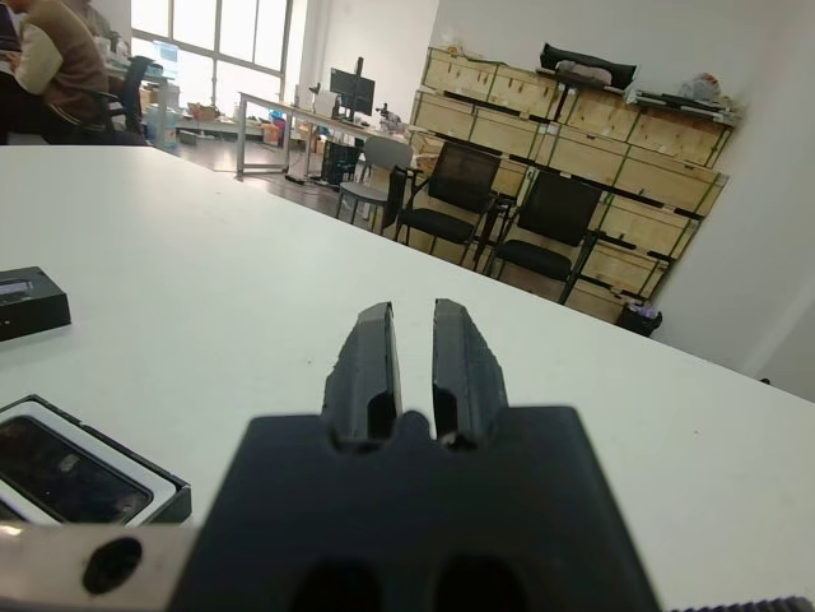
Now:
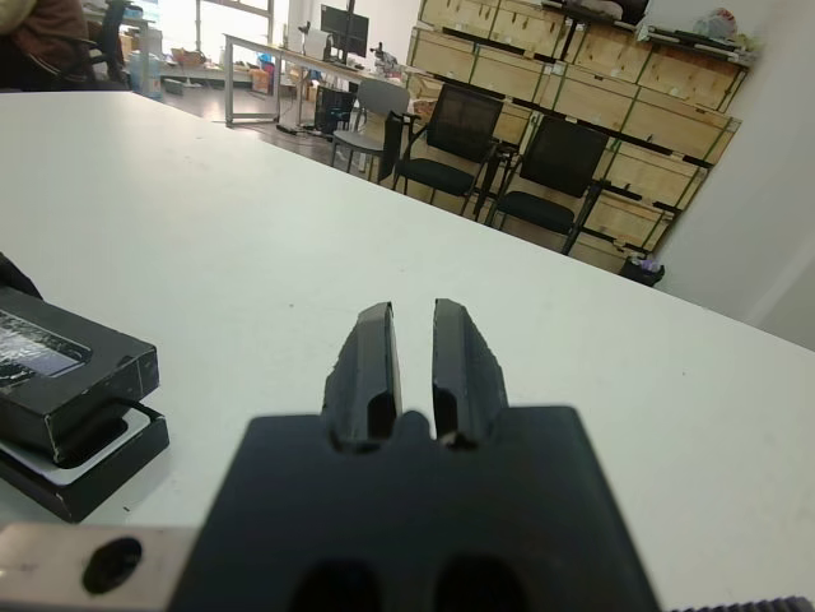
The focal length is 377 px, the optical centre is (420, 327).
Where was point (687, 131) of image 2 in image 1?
[676, 186]
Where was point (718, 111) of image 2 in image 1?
[706, 167]
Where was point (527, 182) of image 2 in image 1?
[525, 232]
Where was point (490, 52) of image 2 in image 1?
[488, 114]
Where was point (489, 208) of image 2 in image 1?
[488, 255]
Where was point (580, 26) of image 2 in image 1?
[571, 90]
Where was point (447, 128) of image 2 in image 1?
[448, 181]
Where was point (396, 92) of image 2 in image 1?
[400, 148]
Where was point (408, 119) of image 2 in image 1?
[411, 172]
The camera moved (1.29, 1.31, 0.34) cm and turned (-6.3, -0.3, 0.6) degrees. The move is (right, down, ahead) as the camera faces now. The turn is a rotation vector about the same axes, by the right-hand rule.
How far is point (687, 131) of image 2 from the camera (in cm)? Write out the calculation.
Same point in image 1: (676, 186)
Lens distortion: small
Without the rotation = (676, 186) rotated by (6.3, 0.3, -0.6) degrees = (690, 133)
Parallax in x = 690 - 687 = 3 px, too small to triangulate
Depth ≈ 235.9 cm
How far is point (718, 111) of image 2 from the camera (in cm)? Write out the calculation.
Same point in image 1: (706, 167)
Lens distortion: small
Without the rotation = (706, 167) rotated by (6.3, 0.3, -0.6) degrees = (723, 111)
Parallax in x = 723 - 718 = 5 px, too small to triangulate
Depth ≈ 236.0 cm
